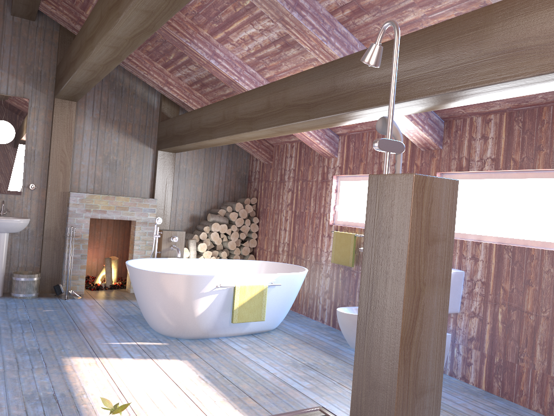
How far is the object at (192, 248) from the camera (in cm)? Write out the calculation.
Edges: (191, 239), (192, 258)
Actual size ~ 26.7 cm
Apparent size = sqrt((192 - 191)**2 + (258 - 239)**2) = 19 px
Focal length ~ 480 px
Depth = focal length * actual size / apparent size = 480 * 26.7 / 19 = 674.5 cm
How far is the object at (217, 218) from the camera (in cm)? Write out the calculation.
Edges: (207, 216), (228, 222)
Actual size ~ 32.3 cm
Apparent size = sqrt((228 - 207)**2 + (222 - 216)**2) = 22 px
Depth = focal length * actual size / apparent size = 480 * 32.3 / 22 = 704.7 cm
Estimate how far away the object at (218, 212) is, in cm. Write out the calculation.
Edges: (210, 209), (225, 213)
Actual size ~ 22.8 cm
Apparent size = sqrt((225 - 210)**2 + (213 - 209)**2) = 16 px
Depth = focal length * actual size / apparent size = 480 * 22.8 / 16 = 684.0 cm
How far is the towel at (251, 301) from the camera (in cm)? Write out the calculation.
Edges: (249, 285), (249, 322)
Actual size ~ 35.6 cm
Apparent size = 322 - 285 = 37 px
Depth = focal length * actual size / apparent size = 480 * 35.6 / 37 = 461.8 cm
